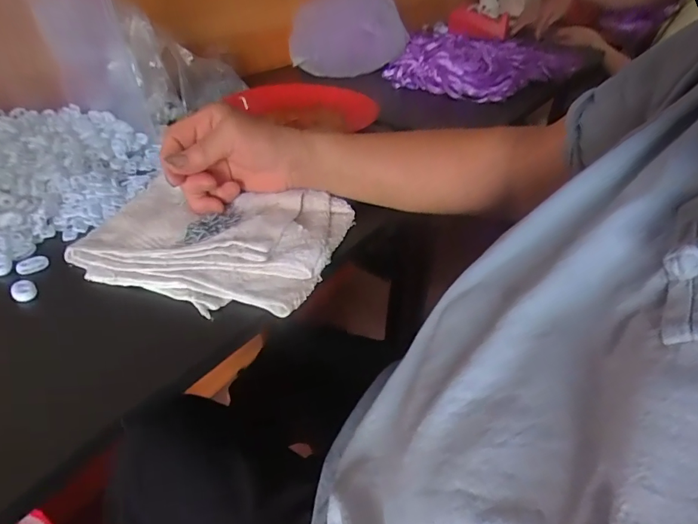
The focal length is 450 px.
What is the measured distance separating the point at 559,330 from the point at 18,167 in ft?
1.724

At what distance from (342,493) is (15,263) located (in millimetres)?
324

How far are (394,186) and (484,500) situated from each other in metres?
0.318

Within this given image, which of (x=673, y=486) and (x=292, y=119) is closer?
(x=673, y=486)

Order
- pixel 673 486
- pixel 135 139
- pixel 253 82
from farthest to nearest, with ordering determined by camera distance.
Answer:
1. pixel 253 82
2. pixel 135 139
3. pixel 673 486

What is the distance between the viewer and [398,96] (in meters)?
0.802

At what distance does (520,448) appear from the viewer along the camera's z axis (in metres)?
0.170

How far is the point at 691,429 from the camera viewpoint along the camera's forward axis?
0.411ft

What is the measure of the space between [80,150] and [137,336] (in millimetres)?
273

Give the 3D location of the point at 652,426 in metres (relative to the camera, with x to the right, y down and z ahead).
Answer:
(0.086, 0.046, 0.129)

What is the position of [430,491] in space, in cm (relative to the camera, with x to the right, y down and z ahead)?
(3.3, 9.3, 18.4)

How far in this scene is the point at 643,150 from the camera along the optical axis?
224 millimetres

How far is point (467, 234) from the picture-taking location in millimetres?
717

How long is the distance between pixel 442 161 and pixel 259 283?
20.8cm

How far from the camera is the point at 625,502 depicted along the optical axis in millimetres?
116

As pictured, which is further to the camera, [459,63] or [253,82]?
[253,82]

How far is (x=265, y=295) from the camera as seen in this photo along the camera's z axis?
35.0 centimetres

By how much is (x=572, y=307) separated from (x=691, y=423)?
0.079 metres

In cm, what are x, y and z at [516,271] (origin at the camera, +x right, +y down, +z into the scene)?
(9.2, 0.5, 25.0)

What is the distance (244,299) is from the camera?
34.7 cm

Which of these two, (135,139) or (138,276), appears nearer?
(138,276)

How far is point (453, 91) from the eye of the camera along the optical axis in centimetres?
78.8

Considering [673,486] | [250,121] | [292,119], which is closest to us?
[673,486]
